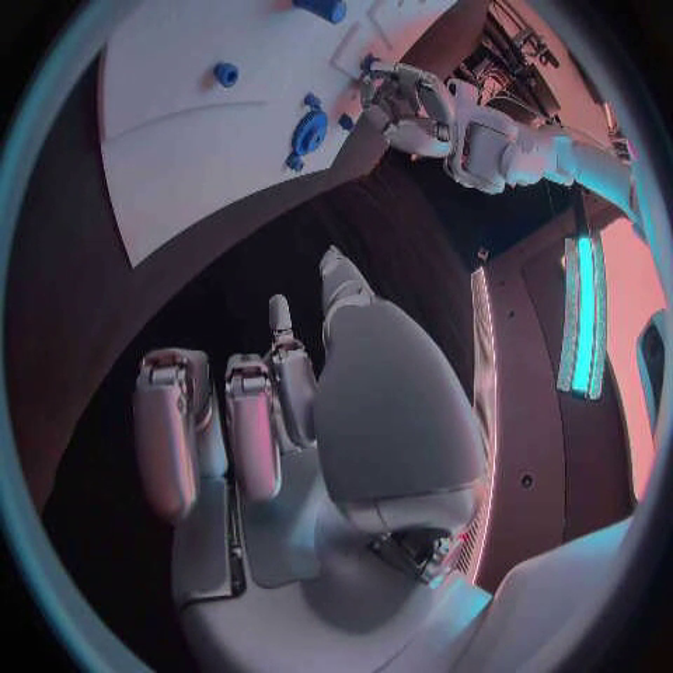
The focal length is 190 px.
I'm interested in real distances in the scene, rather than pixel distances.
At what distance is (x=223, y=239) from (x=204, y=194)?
0.110 metres

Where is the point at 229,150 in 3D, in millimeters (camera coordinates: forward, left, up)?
(138, 101, 147)

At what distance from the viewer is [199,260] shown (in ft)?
0.776

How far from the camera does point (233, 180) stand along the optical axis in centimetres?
17.6

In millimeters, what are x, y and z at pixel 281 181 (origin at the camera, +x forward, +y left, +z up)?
(261, 80, 198)

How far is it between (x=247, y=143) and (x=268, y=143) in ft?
0.112

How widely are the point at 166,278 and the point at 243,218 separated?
142 mm

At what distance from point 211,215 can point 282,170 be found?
0.394 feet

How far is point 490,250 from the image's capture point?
203.8cm

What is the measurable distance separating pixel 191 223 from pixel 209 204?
2.7 cm

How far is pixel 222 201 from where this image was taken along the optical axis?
0.610 feet

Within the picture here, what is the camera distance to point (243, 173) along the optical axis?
0.592 feet

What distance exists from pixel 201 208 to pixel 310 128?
0.520 ft

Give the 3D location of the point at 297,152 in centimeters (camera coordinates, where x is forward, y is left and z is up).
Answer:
(21.4, 4.6, 20.4)

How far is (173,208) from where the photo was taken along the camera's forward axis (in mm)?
128

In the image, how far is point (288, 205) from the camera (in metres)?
0.365

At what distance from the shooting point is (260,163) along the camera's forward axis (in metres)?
0.191

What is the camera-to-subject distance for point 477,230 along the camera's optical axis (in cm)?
199.2
